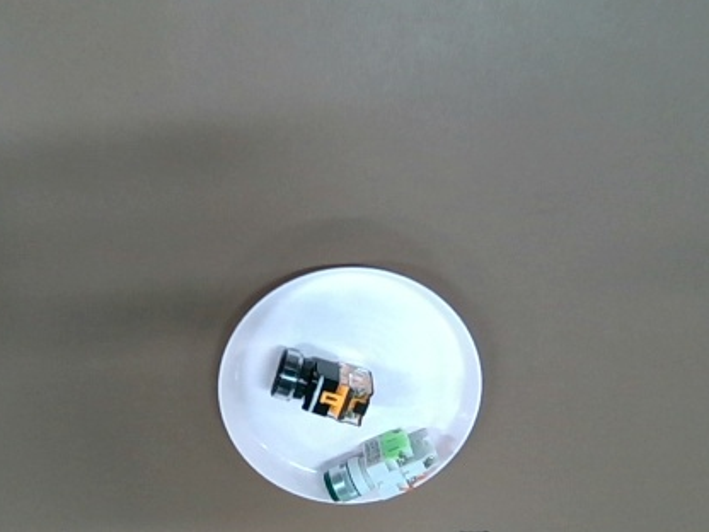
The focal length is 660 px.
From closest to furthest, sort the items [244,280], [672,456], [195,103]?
[195,103]
[244,280]
[672,456]

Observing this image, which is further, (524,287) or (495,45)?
(524,287)

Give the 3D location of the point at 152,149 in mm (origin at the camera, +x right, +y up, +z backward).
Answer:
(-130, 75, -421)

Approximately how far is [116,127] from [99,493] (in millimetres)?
280

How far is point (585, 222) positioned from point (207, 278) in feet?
0.844

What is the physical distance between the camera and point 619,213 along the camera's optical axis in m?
0.453

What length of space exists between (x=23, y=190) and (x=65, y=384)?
14.3 cm

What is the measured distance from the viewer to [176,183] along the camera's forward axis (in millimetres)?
428

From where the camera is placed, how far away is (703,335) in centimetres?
48.2

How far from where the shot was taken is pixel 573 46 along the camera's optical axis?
421 mm

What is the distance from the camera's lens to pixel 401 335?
0.464 m

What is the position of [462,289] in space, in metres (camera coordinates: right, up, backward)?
(0.074, -0.016, -0.462)

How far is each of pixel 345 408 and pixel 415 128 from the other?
7.43 inches

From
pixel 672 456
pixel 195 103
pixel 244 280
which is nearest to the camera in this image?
pixel 195 103

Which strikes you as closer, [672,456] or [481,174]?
[481,174]

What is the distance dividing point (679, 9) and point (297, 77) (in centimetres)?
23.3

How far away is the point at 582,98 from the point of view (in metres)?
0.430

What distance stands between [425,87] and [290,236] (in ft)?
0.418

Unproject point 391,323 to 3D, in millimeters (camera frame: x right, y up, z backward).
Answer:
(25, -40, -460)

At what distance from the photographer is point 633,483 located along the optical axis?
1.692ft

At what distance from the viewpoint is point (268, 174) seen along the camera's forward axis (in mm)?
431

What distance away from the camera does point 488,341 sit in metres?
0.474
